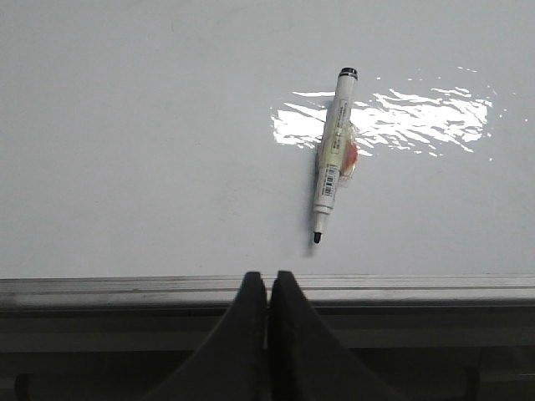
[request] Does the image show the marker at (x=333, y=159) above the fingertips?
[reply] yes
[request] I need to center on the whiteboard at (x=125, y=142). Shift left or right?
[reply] left
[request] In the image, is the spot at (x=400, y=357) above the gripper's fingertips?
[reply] no
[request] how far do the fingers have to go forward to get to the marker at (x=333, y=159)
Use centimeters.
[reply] ~18.8 centimeters
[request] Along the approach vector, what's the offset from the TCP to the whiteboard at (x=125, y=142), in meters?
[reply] ~0.215 meters
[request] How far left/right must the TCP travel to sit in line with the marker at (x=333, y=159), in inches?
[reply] 2.0 inches to the right
